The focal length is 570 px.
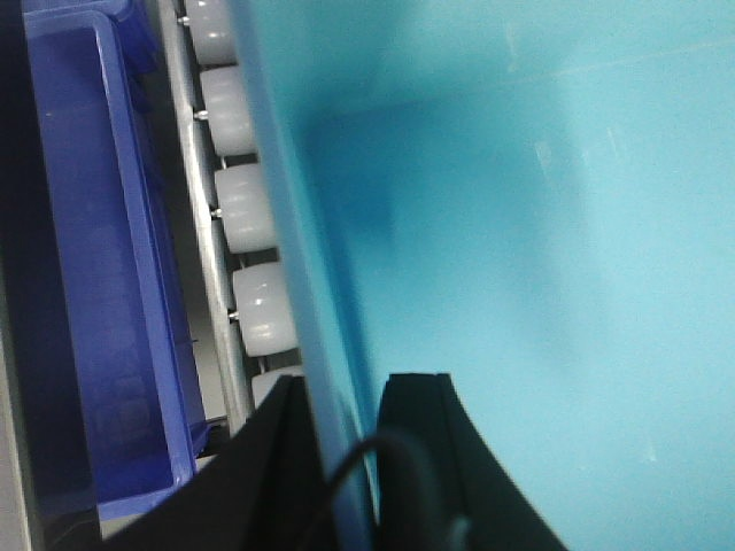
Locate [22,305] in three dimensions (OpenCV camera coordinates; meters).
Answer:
(-0.123, 0.021, 0.213)

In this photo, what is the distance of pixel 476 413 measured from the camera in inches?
8.30

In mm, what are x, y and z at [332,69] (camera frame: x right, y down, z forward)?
(-7, -60, 188)

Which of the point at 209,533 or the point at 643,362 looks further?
the point at 643,362

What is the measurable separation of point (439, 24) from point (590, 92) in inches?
2.82

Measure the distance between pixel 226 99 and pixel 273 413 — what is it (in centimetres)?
17.5

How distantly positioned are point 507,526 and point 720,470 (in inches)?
6.77

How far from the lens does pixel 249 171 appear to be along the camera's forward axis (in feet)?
0.762

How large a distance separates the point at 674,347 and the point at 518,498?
0.521 ft

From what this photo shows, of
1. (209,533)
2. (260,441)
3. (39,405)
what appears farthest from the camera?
(39,405)

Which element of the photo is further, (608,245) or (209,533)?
(608,245)

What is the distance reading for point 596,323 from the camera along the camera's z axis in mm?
206

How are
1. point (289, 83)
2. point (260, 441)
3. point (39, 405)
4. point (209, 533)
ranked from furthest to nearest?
1. point (39, 405)
2. point (289, 83)
3. point (260, 441)
4. point (209, 533)

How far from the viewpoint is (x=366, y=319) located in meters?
0.217

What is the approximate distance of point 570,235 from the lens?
0.206 m

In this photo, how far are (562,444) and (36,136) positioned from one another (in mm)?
235

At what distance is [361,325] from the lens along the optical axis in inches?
8.51

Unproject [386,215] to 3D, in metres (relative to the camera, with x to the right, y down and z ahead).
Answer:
(0.013, -0.014, 0.218)

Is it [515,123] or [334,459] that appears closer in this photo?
[334,459]

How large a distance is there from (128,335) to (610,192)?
54.7 centimetres

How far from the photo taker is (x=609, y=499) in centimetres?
20.3

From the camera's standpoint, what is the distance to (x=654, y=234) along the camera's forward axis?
20.4 cm

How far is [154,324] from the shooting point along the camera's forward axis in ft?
1.716
